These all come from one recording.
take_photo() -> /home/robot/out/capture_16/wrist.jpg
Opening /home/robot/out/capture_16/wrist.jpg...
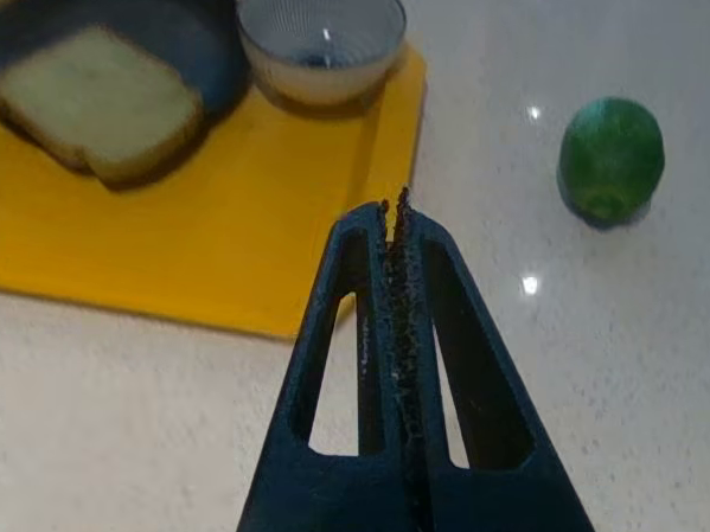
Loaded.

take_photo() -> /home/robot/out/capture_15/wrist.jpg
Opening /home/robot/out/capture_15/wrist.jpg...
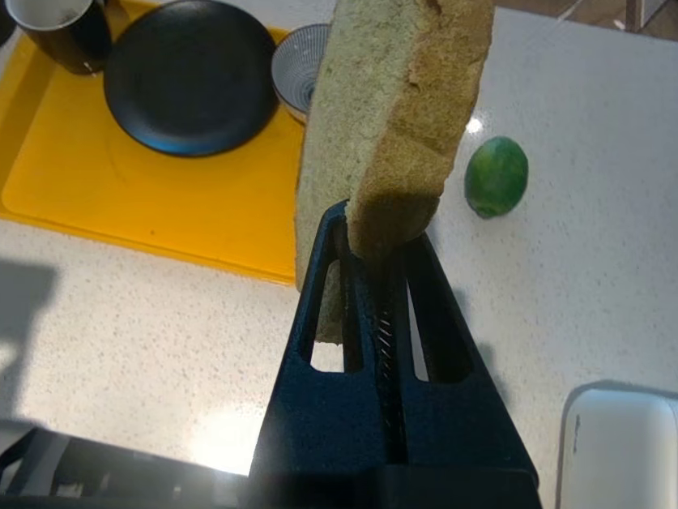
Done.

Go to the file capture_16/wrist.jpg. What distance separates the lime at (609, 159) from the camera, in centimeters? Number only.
48.3

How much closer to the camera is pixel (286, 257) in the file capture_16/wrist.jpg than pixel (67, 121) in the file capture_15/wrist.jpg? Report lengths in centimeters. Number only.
9.6

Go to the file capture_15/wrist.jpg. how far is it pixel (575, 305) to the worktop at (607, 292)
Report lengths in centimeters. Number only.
4.0

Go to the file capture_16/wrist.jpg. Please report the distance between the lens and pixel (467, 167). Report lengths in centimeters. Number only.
55.2

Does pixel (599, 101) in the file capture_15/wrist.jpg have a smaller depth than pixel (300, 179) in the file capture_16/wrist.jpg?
No

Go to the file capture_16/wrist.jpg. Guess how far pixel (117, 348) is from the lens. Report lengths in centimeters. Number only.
44.0

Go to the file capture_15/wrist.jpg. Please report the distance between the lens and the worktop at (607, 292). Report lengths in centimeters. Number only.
57.7

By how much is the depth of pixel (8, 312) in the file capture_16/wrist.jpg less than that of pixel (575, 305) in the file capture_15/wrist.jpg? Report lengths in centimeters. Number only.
12.3

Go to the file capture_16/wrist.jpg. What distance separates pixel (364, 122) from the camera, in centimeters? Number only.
55.3

